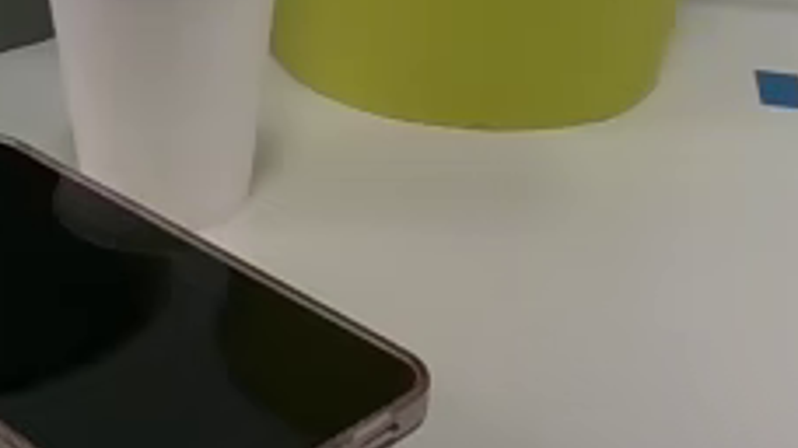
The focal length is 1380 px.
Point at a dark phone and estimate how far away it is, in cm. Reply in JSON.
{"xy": [152, 390], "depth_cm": 28.2}
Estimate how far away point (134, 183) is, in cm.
40.6
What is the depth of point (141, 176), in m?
0.404
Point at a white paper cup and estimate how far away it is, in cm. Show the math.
Pixel: (159, 40)
Opposite edges: (62, 44), (259, 74)
Size in the image = √((259 − 62)² + (74 − 44)²) = 199 px
Real size ≈ 5.6 cm
Depth = focal length × real size / size in the image = 1380 × 5.6 / 199 = 38.8 cm
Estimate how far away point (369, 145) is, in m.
0.479
